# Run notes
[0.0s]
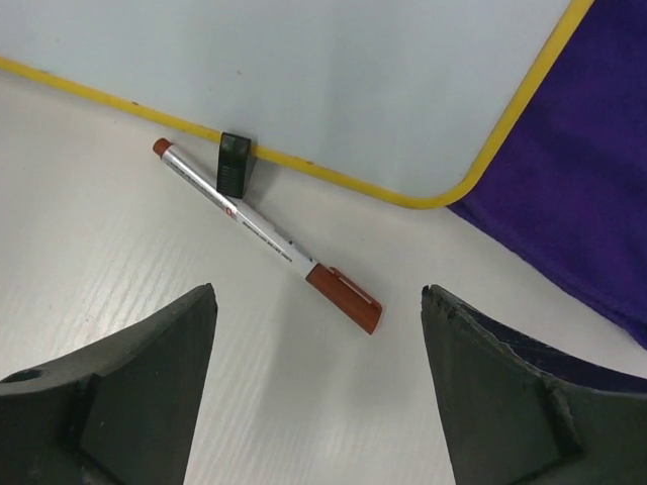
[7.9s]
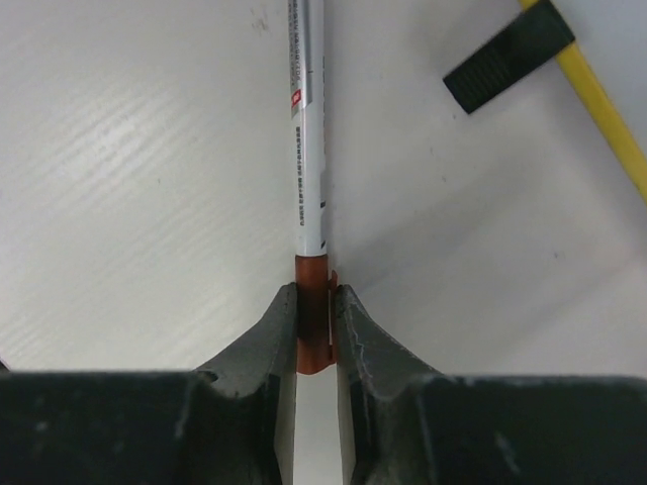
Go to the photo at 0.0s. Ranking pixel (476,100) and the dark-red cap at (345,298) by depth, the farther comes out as the dark-red cap at (345,298).
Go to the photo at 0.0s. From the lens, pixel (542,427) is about 6.6 centimetres away.
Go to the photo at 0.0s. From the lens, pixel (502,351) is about 8.7 centimetres away.
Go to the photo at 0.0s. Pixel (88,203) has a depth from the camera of 21.4 centimetres.
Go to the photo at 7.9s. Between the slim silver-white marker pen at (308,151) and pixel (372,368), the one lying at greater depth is the slim silver-white marker pen at (308,151).
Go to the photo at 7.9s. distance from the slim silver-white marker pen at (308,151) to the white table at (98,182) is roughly 6.9 centimetres
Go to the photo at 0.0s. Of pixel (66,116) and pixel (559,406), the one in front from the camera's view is pixel (559,406).
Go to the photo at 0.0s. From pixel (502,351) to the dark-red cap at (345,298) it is 12.5 centimetres.
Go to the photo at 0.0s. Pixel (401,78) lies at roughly 16.4 centimetres from the camera.
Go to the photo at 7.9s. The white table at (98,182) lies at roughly 14.2 centimetres from the camera.
